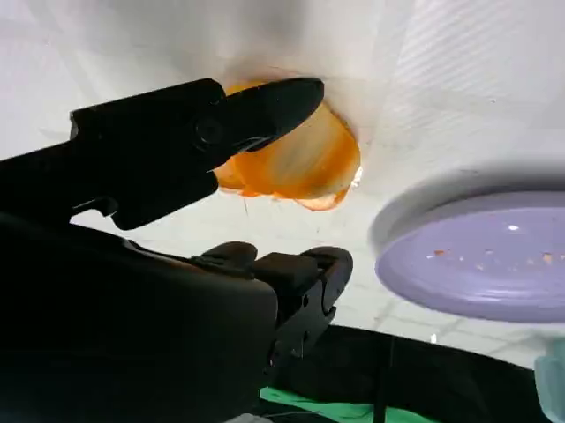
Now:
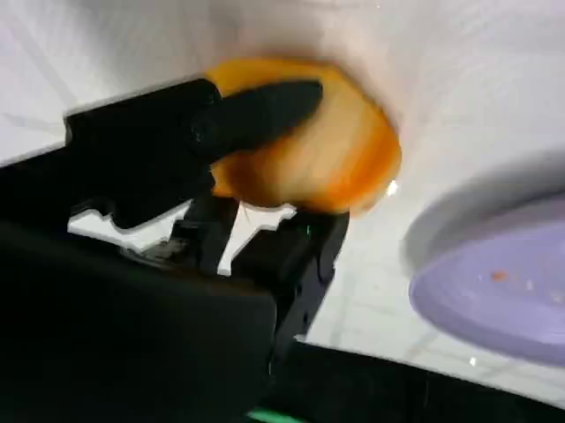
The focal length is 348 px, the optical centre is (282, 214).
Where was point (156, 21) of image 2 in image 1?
[193, 75]
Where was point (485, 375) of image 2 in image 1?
[435, 336]
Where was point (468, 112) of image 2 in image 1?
[412, 142]
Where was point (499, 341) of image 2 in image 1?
[442, 303]
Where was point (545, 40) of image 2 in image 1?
[454, 105]
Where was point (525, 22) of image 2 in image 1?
[442, 94]
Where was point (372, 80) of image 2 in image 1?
[349, 121]
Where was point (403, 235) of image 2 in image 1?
[369, 225]
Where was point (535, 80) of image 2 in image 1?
[451, 126]
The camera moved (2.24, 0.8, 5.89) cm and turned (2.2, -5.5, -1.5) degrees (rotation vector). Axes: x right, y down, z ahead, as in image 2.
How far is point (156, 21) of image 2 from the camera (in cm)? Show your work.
Same point in image 1: (193, 75)
Lens distortion: small
Corrected for the turn = (193, 75) rotated by (-2.2, 5.5, 1.5) degrees = (232, 91)
Parallax in x = 232 - 156 = 76 px
Pixels from centre = 232 - 282 = -50 px
Depth = (focal length * move right - pixels from centre * move ahead) / parallax = (348 * 2.24 - (-50) * 5.89) / 76 = (779.52 - (-294.5)) / 76 = 1074.02 / 76 = 14.1 cm
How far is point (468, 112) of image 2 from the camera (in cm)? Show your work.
Same point in image 1: (412, 142)
Lens distortion: small
Corrected for the turn = (412, 142) rotated by (-2.2, 5.5, 1.5) degrees = (452, 157)
Parallax in y = 157 - 112 = 45 px
Pixels from centre = 157 - 214 = -57 px
Depth = (focal length * move down - pixels from centre * move ahead) / parallax = (348 * 0.8 - (-57) * 5.89) / 45 = (278.4 - (-335.73)) / 45 = 614.13 / 45 = 13.6 cm
